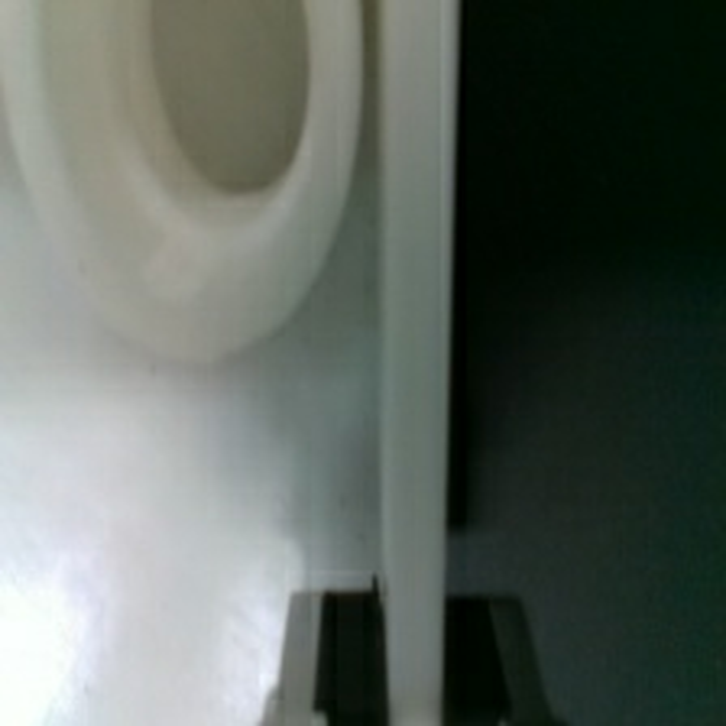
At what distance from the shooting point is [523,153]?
10.4 centimetres

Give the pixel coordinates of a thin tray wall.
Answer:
[413, 358]

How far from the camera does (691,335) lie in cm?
11.2

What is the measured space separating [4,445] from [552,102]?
105 mm

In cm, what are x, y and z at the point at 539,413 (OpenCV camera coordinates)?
(3.8, 0.7, 11.4)

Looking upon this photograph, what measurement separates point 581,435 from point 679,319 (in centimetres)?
2.4

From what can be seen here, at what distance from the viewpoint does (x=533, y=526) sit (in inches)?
4.70

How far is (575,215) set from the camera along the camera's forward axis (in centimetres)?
10.7

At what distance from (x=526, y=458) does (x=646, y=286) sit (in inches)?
1.27

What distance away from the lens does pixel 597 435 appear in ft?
0.38

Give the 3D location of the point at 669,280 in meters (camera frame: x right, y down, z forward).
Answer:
(0.064, -0.009, 0.109)

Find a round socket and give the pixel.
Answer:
(163,147)

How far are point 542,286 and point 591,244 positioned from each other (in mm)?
11

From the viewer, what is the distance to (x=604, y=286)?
4.30 inches

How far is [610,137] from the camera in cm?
10.4

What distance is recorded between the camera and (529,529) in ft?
0.39
